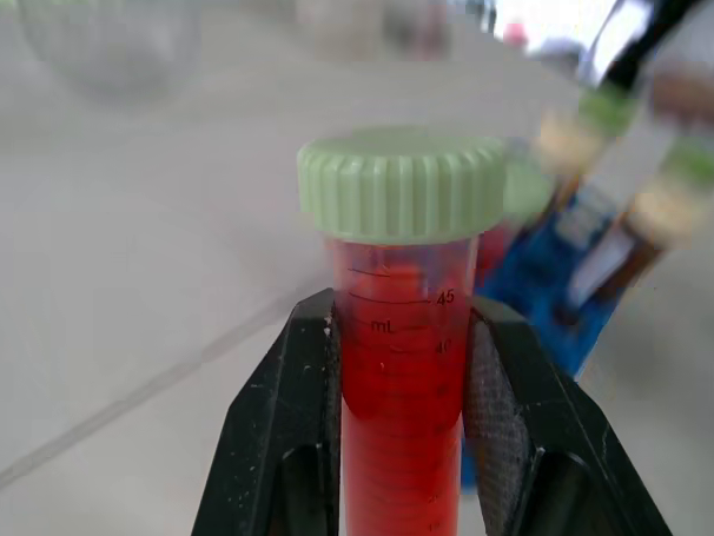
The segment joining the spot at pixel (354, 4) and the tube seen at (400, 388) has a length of 49.7 centimeters.
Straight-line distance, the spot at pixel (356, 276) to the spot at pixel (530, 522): 4.5 centimeters.
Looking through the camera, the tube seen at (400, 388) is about 8.4 centimeters away.
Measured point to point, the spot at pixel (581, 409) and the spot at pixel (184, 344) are 22.3 centimeters apart.
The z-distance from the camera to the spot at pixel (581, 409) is 6.4 centimeters.
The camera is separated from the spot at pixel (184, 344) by 24.8 centimeters.
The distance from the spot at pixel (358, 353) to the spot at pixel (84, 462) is 18.4 centimeters.
